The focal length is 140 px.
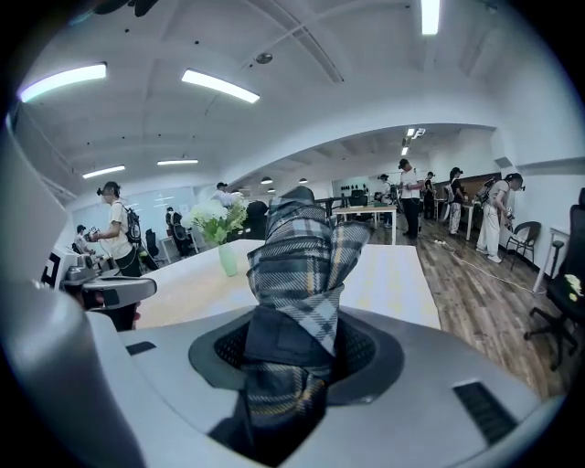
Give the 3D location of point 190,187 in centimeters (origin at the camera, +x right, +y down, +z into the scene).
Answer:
(-381.7, -178.7, 422.6)

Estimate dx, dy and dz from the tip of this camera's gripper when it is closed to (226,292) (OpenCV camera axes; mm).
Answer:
(-207, 124, 284)

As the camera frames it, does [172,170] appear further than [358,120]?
Yes

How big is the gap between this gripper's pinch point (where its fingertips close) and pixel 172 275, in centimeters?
77.3

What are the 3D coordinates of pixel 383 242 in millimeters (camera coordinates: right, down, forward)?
(1915, 135, 2683)

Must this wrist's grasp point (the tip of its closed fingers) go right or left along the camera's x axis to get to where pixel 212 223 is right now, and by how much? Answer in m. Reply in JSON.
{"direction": "left", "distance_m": 0.253}

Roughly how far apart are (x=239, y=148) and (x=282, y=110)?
198.4cm

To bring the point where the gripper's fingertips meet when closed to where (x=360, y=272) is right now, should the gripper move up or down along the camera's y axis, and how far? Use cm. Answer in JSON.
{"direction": "down", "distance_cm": 6.3}

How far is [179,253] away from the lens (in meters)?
3.26

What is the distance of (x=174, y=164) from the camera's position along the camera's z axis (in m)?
3.60

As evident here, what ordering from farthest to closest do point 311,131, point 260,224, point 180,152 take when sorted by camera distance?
point 180,152, point 311,131, point 260,224

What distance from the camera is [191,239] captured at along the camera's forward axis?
12.235 ft

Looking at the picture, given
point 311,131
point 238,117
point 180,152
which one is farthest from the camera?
point 180,152

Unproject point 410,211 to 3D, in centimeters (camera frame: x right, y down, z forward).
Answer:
(258.2, -55.3, 251.7)

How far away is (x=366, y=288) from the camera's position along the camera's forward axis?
33.1 cm

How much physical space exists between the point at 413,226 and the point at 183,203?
6947 mm

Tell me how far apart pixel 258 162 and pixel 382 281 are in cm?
430.7

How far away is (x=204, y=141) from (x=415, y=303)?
5810 mm

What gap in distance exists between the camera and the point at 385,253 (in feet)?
1.66

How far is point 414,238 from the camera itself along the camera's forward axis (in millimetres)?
2578

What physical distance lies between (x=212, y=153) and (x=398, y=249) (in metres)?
6.41

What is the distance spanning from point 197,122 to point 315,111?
3206mm

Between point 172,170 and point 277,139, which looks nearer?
point 277,139

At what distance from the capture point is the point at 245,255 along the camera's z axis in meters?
0.72

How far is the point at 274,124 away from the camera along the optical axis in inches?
119.50

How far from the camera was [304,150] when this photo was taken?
114.03 inches
